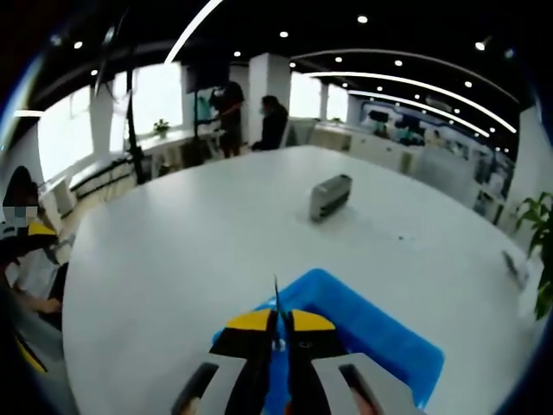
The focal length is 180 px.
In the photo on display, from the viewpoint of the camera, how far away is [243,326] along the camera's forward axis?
77 mm

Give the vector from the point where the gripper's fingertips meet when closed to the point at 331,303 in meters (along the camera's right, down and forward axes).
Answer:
(0.048, 0.022, 0.040)

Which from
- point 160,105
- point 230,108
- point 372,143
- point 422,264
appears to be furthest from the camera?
point 160,105

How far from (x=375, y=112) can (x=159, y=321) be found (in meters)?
5.912

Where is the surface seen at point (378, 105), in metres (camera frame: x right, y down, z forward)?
(3.175, -3.694, 4.414)

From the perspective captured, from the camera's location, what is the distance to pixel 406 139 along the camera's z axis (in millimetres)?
3848

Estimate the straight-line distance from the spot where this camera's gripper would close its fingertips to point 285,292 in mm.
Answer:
30

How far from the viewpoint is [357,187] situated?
0.506m

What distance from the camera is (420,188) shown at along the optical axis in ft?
1.885

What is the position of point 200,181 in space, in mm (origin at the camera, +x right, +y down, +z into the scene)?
(-234, -112, 501)

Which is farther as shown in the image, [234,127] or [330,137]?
[330,137]

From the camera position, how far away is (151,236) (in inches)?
11.09

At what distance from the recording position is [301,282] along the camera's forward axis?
164mm

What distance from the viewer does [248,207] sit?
15.03 inches

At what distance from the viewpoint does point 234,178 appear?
1.709 feet

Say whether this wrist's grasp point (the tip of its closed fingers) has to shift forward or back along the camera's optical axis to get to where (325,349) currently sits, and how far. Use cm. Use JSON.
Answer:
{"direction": "back", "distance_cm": 6.7}

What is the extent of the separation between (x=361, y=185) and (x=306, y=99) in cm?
540.3

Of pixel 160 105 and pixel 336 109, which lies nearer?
pixel 160 105

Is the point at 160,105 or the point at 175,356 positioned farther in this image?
the point at 160,105

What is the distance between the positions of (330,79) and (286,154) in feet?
19.274

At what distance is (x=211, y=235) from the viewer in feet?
0.973

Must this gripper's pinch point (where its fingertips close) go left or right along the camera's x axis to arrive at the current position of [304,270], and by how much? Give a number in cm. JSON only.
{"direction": "right", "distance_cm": 3.0}

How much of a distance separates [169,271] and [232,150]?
2496mm

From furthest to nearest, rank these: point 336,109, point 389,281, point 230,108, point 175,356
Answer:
point 336,109 → point 230,108 → point 389,281 → point 175,356

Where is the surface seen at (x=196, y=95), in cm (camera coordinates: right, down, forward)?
(-75.6, -113.3, 126.2)

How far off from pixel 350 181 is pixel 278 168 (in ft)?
1.020

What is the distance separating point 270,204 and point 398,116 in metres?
5.783
